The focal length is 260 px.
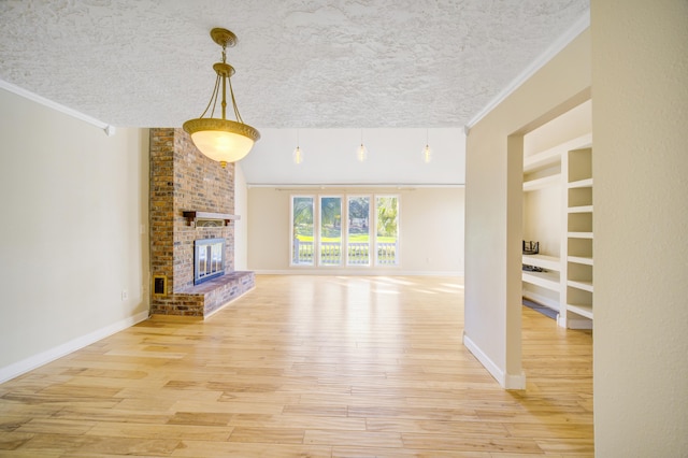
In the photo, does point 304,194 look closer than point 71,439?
No

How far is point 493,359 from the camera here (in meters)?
2.25

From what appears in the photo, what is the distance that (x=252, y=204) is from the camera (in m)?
7.02

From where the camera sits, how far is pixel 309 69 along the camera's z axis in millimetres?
1866

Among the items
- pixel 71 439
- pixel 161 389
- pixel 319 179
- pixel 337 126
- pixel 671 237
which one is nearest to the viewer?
pixel 671 237

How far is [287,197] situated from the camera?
7.04 meters

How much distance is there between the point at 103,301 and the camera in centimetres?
293

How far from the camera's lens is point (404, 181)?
22.3 feet

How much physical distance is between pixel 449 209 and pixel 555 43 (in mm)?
5594

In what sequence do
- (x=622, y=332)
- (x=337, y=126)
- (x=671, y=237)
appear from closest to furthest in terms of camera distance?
(x=671, y=237), (x=622, y=332), (x=337, y=126)

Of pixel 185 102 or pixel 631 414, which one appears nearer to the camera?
pixel 631 414

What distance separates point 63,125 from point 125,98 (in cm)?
77

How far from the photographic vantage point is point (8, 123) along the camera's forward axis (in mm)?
2115

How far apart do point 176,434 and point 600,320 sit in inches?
86.9

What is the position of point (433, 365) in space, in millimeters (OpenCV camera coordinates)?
(824, 1248, 2426)

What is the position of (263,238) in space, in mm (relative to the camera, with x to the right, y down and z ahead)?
(-2131, 243, 7035)

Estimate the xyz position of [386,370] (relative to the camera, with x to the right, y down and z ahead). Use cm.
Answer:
(37, 125, 233)

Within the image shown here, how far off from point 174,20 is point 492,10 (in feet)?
5.50

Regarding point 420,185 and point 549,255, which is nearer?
point 549,255

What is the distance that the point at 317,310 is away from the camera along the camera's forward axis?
401cm

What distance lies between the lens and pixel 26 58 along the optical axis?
5.80 ft

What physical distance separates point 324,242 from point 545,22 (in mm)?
6087

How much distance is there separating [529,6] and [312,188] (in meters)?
5.92
